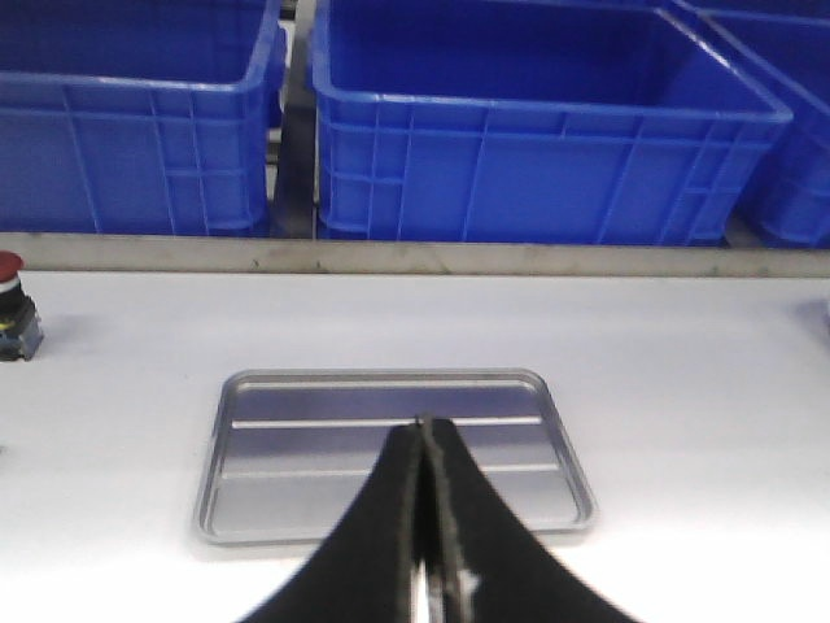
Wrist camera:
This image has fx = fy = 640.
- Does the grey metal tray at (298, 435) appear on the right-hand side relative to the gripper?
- Nope.
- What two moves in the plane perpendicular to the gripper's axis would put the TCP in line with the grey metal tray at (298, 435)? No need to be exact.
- Left 3 in; down 7 in.
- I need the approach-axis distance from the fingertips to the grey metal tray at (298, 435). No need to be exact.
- 11 in.
